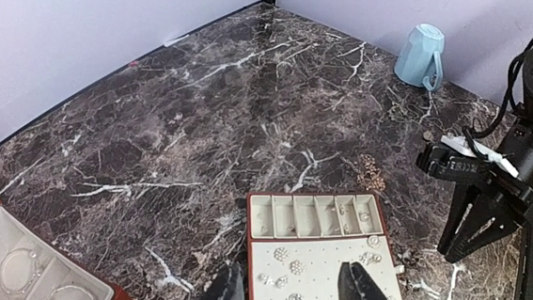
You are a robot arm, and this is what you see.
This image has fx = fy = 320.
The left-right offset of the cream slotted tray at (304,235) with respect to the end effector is 1.7cm to the right.
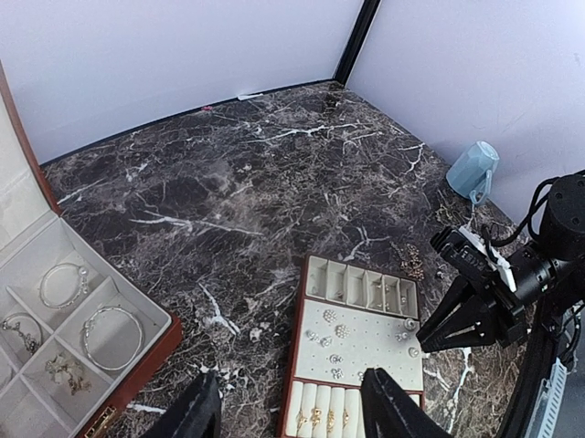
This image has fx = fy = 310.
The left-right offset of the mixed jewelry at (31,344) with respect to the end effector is 25.8cm to the left.
